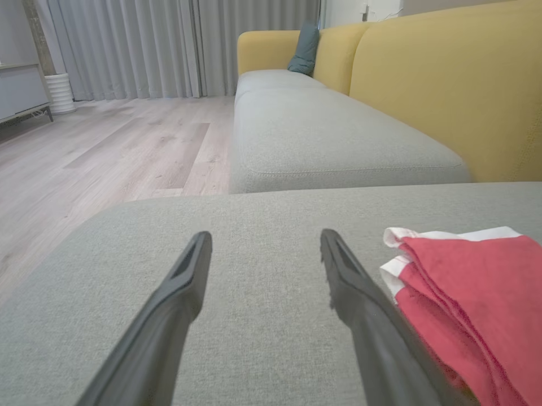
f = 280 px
**Distance of point x=241, y=136 from the lens, in millimeters? Just the number.**
837

**Which is closest to the camera between point x=7, y=31 and point x=144, y=20?**
point x=7, y=31

**From where this photo was taken, how far away is point x=38, y=138, in millimeters? Just the number.**
1999

**distance from camera to point x=237, y=296, in millimeters? Just the number.**
244

